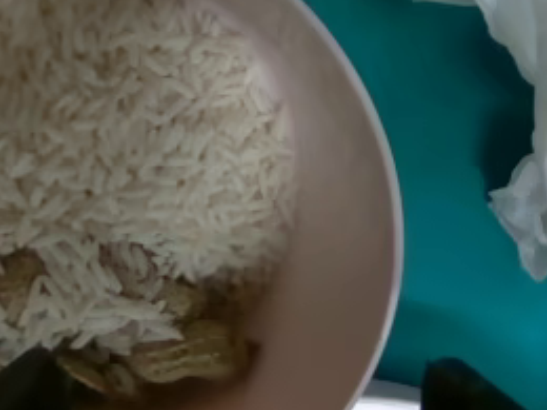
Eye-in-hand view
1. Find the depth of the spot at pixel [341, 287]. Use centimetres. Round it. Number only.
13
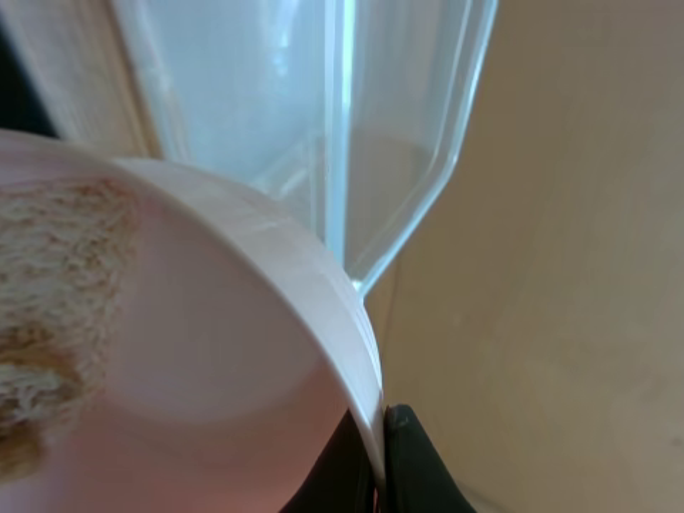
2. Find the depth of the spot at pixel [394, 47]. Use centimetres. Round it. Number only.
34
